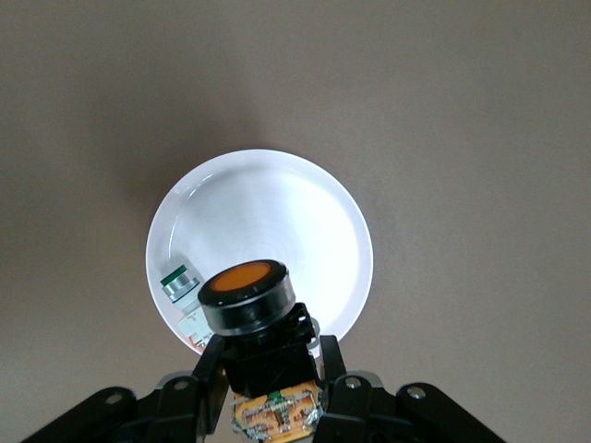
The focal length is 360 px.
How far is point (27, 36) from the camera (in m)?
0.282
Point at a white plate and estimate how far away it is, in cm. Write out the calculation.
Position in the image: (255, 203)
Opposite edges: (146, 256), (369, 238)
Size in pixels = √((369 - 146)² + (256 - 238)²) = 224 px
Physical size ≈ 18.2 cm
Depth = focal length · physical size / size in pixels = 360 · 18.2 / 224 = 29.2 cm
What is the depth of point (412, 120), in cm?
29.6
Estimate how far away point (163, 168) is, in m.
0.297
